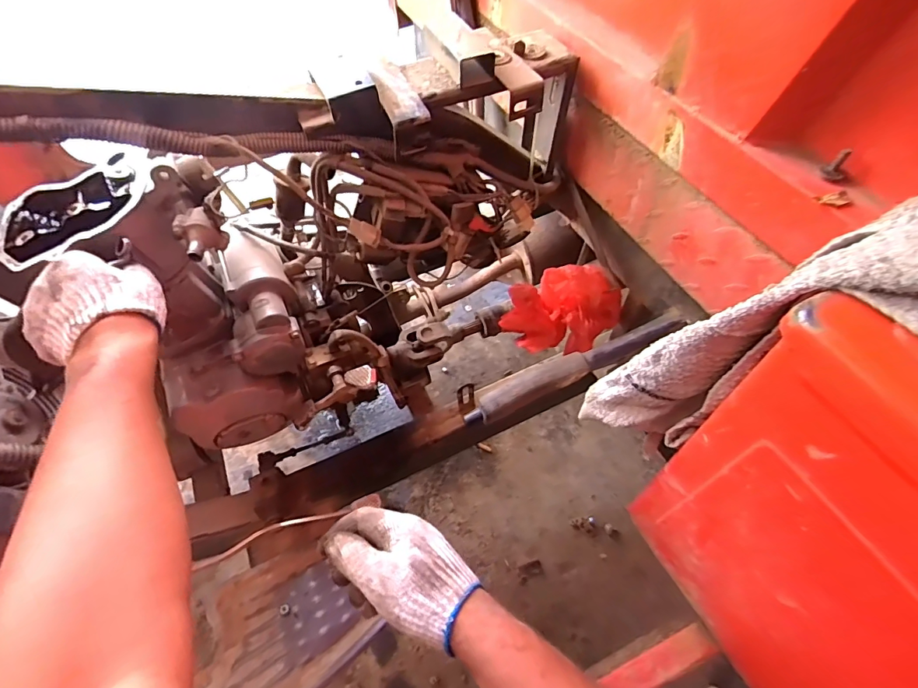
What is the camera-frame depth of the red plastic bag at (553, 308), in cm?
64.6
